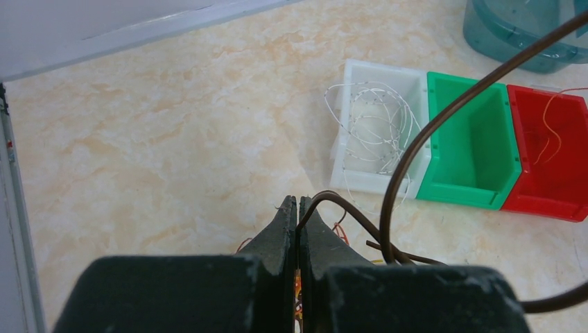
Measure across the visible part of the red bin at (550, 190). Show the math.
Actual size: about 18.2 cm
Edge pixels: (544, 215), (550, 92)
Apparent size = sqrt((550 - 544)^2 + (215 - 92)^2) = 123 px
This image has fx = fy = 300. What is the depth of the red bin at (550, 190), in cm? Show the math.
Depth = focal length * actual size / apparent size = 300 * 18.2 / 123 = 44.4 cm
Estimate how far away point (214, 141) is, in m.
0.45
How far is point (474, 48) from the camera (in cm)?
56.2
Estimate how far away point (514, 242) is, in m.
0.43
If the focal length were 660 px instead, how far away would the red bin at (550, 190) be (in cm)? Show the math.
Depth = focal length * actual size / apparent size = 660 * 18.2 / 123 = 97.7 cm
